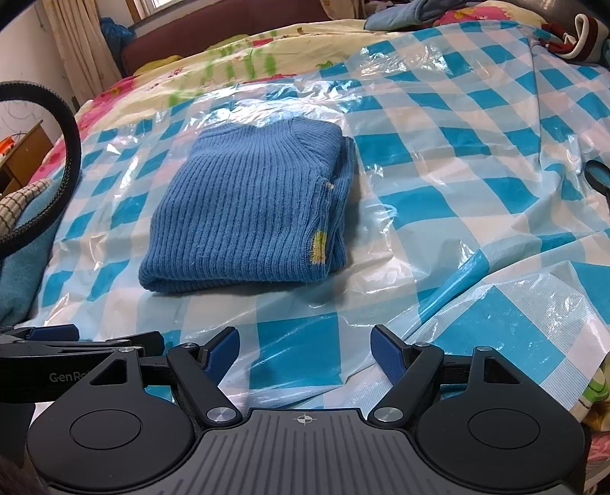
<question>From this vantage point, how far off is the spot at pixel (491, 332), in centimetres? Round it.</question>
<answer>I'd estimate 11 centimetres.</answer>
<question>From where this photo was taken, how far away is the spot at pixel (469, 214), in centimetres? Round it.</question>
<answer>Depth: 20 centimetres.</answer>
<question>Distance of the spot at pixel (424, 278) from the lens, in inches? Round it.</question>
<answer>The spot at pixel (424, 278) sits about 7 inches away.</answer>
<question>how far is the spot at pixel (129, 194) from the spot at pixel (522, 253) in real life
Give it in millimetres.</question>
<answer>It comes to 453 millimetres.</answer>
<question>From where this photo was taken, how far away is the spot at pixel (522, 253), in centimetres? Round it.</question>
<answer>15 centimetres, roughly.</answer>
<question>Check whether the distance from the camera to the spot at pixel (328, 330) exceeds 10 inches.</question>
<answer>No.</answer>
